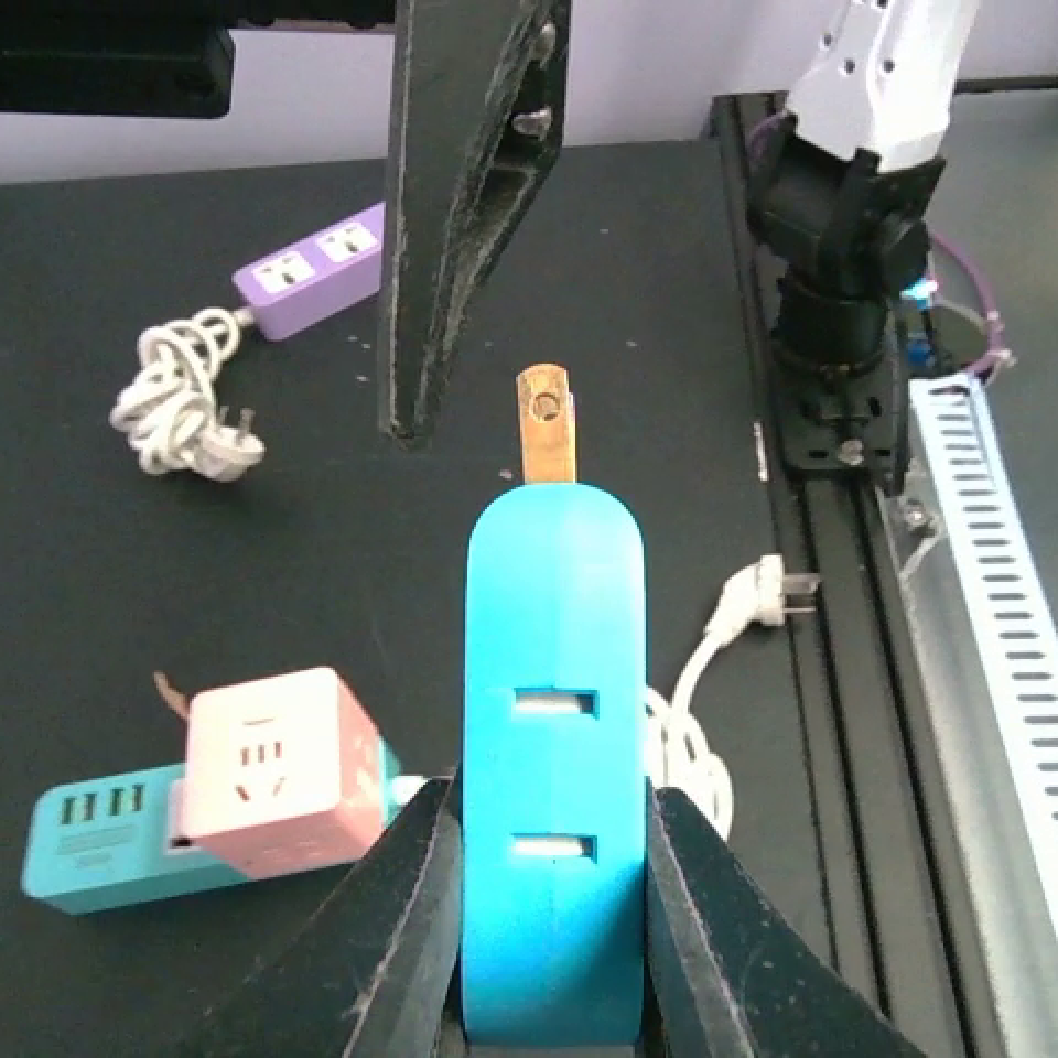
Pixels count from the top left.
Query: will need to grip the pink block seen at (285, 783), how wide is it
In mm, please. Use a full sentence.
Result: The width of the pink block seen at (285, 783) is 78 millimetres.
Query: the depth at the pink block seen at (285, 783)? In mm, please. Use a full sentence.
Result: From the lens, the pink block seen at (285, 783) is about 318 millimetres away.
